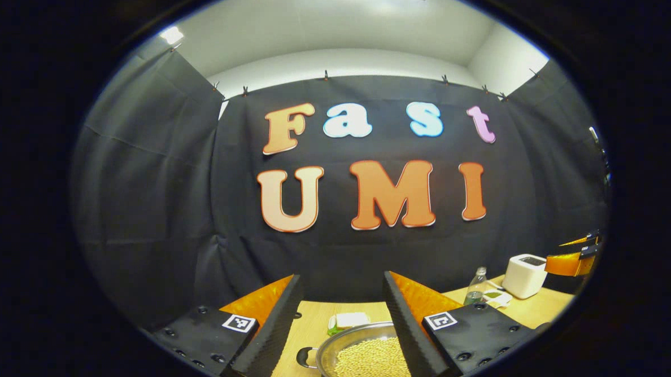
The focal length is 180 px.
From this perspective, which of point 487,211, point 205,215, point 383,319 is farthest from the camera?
point 205,215

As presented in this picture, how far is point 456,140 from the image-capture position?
65.8 cm

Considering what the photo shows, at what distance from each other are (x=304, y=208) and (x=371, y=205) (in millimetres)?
277

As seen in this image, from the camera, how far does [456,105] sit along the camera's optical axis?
66.7cm

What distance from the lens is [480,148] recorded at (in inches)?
24.85

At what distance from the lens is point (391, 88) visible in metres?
0.737

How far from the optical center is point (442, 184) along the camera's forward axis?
0.652 meters

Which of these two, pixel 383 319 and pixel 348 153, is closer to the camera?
pixel 383 319

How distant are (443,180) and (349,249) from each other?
507 mm

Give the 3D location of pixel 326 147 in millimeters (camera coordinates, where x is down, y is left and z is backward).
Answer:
(-200, 40, -757)

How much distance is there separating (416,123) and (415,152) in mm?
166

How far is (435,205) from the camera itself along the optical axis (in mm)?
650

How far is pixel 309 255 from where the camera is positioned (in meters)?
0.711

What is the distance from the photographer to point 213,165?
2.805 ft

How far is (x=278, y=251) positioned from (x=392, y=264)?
0.502 m

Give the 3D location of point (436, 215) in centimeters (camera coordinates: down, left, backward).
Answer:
(12.3, -41.2, -64.4)

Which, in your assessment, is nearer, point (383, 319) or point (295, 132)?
point (383, 319)

